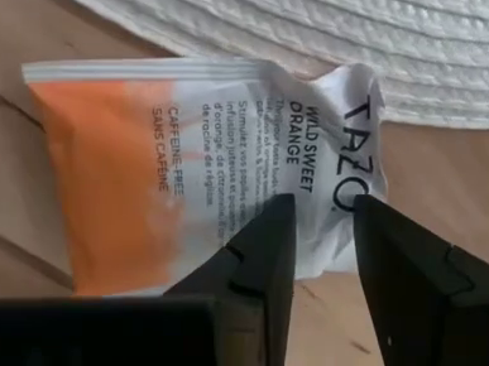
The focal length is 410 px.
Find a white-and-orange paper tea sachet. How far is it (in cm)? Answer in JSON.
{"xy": [201, 164], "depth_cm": 9.9}
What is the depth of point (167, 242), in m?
0.107
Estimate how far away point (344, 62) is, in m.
0.094
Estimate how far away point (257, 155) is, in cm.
10.1
